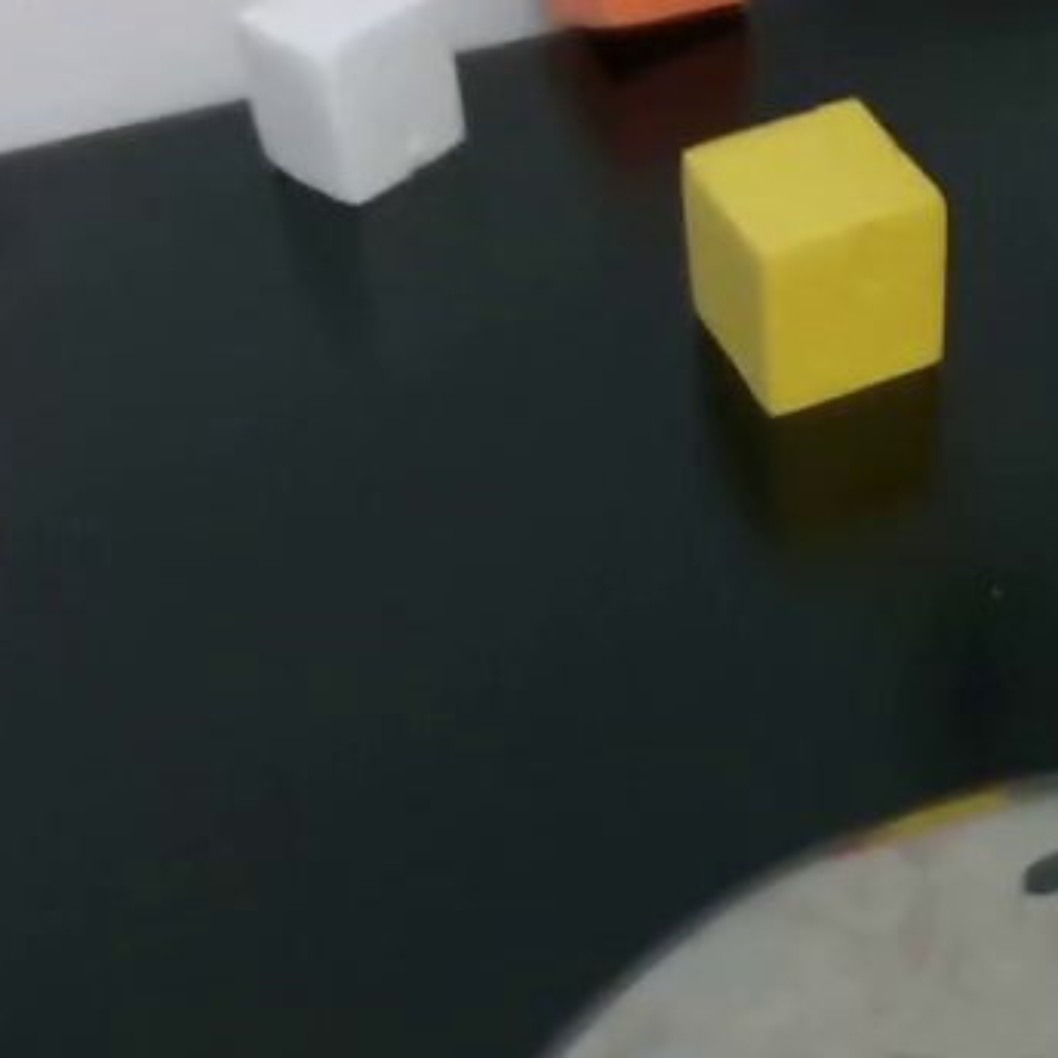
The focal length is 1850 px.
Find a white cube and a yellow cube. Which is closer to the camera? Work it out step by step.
White cube: pixel (352, 69), depth ≈ 39.2 cm
Yellow cube: pixel (810, 219), depth ≈ 33.7 cm
Depths: 33.7 < 39.2
Closer: yellow cube
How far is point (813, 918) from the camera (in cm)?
23.4
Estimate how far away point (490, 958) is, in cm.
27.0
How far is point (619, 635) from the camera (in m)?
0.32
